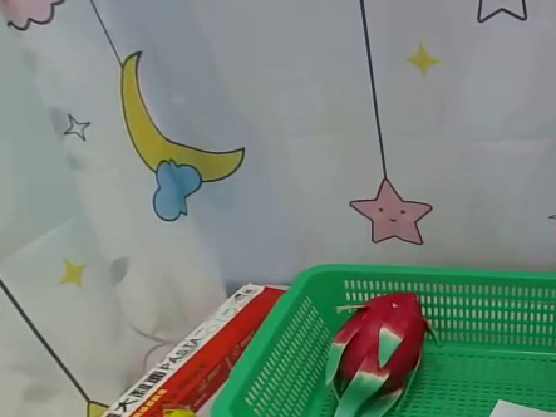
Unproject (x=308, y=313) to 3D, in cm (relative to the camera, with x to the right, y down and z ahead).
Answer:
(2.9, 12.6, 66.5)

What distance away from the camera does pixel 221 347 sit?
0.709m

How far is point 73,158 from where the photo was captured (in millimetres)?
662

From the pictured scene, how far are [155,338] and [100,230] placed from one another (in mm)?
159

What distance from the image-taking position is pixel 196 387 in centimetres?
66.2

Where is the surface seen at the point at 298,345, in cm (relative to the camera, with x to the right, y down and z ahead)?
(1.8, 15.9, 63.5)

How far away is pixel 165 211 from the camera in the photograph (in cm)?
76.1

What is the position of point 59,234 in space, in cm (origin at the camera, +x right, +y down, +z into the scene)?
(-19.1, 3.1, 63.1)

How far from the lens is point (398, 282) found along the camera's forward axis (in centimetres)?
66.9

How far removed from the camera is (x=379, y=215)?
2.398 ft

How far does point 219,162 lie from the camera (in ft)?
2.594

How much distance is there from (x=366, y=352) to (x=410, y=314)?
0.223 ft

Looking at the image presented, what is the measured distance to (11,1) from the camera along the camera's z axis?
0.628 metres

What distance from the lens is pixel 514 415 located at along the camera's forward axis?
26.3 centimetres
